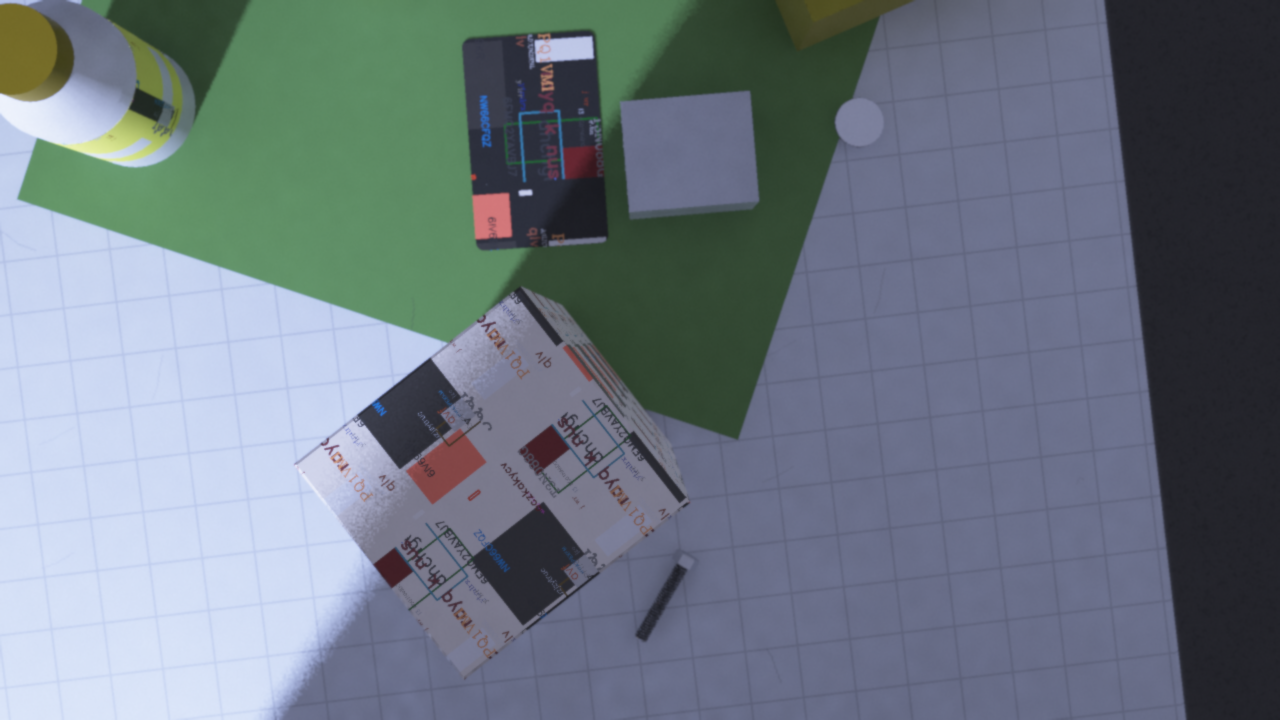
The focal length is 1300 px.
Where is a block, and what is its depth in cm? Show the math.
Location: (689, 155)
Opposite edges: (625, 160), (754, 149)
Size in the image = sqrt((754 - 625)**2 + (160 - 149)**2) = 129 px
True size ~ 4.9 cm
Depth = focal length * true size / size in the image = 1300 * 4.9 / 129 = 49.4 cm
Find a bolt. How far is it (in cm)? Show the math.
Location: (666, 592)
Opposite edges: (638, 639), (689, 554)
Size in the image = sqrt((689 - 638)**2 + (639 - 554)**2) = 99 px
True size ~ 4.0 cm
Depth = focal length * true size / size in the image = 1300 * 4.0 / 99 = 52.5 cm
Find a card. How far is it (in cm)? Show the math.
Location: (535, 140)
Opposite edges: (527, 35), (542, 246)
Size in the image = sqrt((542 - 527)**2 + (246 - 35)**2) = 212 px
True size ~ 8.6 cm
Depth = focal length * true size / size in the image = 1300 * 8.6 / 212 = 52.7 cm
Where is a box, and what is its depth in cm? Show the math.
Location: (498, 477)
Opposite edges: (415, 369), (584, 584)
Size in the image = sqrt((584 - 415)**2 + (584 - 369)**2) = 273 px
True size ~ 7.1 cm
Depth = focal length * true size / size in the image = 1300 * 7.1 / 273 = 33.8 cm
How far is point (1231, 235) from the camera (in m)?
1.138
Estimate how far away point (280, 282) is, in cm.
52.9
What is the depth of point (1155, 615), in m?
0.533
